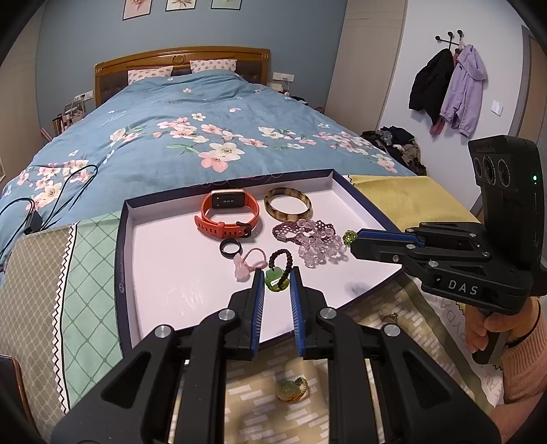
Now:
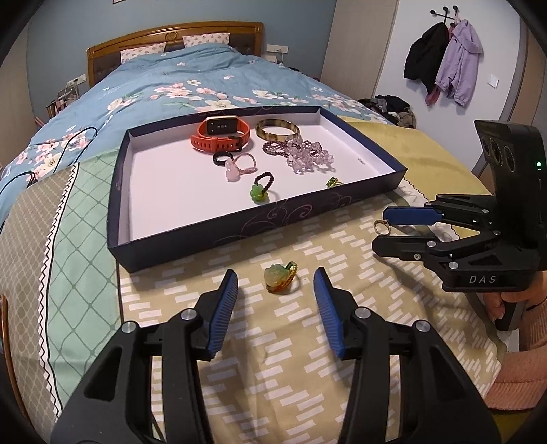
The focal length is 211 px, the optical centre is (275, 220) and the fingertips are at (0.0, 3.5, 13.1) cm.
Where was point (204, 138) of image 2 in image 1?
[210, 222]
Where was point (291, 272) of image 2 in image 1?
[302, 391]
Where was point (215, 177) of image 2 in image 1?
[223, 271]
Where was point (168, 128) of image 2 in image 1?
[169, 200]
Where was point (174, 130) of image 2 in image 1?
[176, 202]
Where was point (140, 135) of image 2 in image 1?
[139, 206]
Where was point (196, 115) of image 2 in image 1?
[200, 185]
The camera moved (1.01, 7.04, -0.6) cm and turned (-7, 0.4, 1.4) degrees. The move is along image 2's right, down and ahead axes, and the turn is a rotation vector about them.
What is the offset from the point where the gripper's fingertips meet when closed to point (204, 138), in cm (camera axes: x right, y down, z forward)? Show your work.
Match in image 1: (210, 222)
Lens distortion: too large to triangulate
Estimated depth ≈ 21.4 cm
Right of the camera ≈ -8.0 cm
Down from the camera ≈ -9.2 cm
Offset = (right, down, depth) − fingertips = (-8.0, -9.2, 21.4) − (0.0, 3.5, 13.1) = (-8.0, -12.7, 8.3) cm
Between the fingers? no
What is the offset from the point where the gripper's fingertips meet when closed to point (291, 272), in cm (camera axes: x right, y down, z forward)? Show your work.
Match in image 1: (302, 391)
Lens distortion: too large to triangulate
Estimated depth ≈ 13.1 cm
Right of the camera = (x − centre x) × depth / focal length = (291 − 275) × 13.1 / 211 = 1.0 cm
Down from the camera = (y − centre y) × depth / focal length = (272 − 220) × 13.1 / 211 = 3.2 cm
Offset = (right, down, depth) − fingertips = (1.0, 3.2, 13.1) − (0.0, 3.5, 13.1) = (1.0, -0.3, 0.0) cm
Between the fingers? yes
